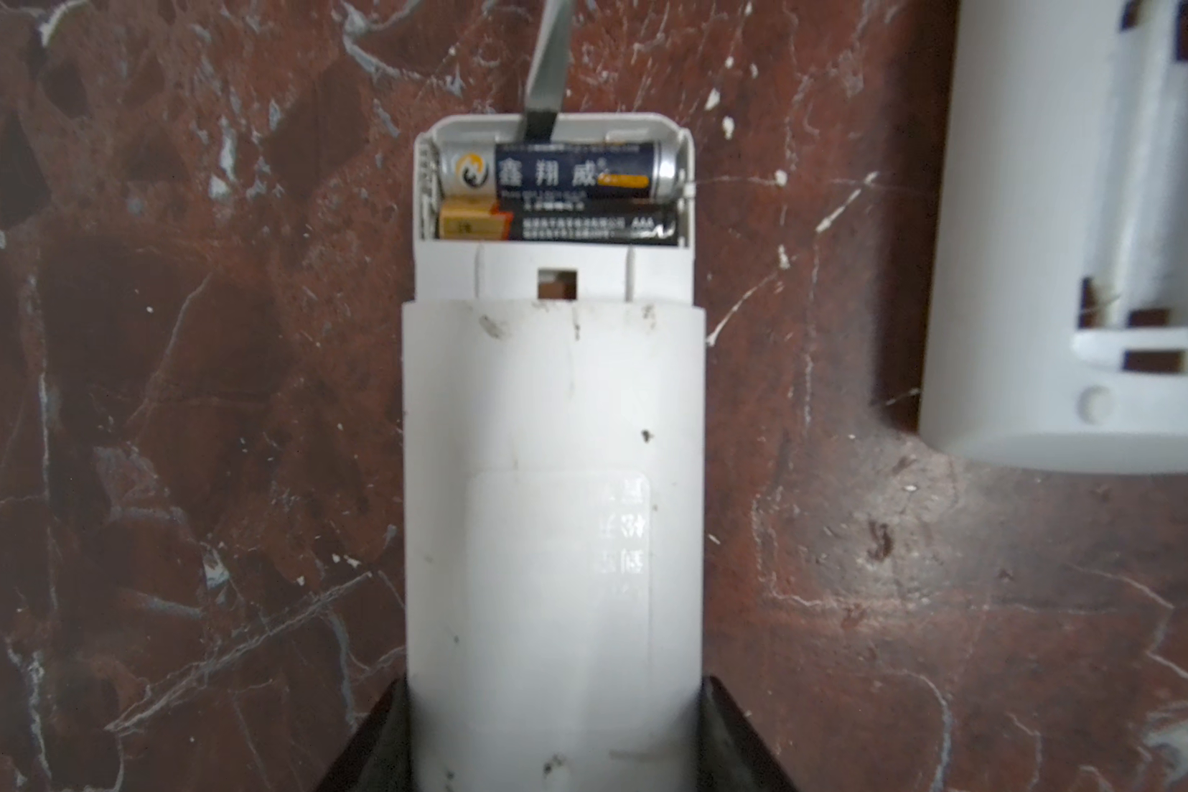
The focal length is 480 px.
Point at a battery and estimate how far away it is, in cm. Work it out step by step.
Pixel: (632, 222)
Edges: (438, 216), (677, 223)
Apparent span = √((677 - 438)² + (223 - 216)²) = 239 px
Physical span ≈ 4.3 cm
Depth = focal length · physical span / apparent span = 480 · 4.3 / 239 = 8.6 cm
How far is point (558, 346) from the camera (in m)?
0.080
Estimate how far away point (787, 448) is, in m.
0.107
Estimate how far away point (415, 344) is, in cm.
8.3
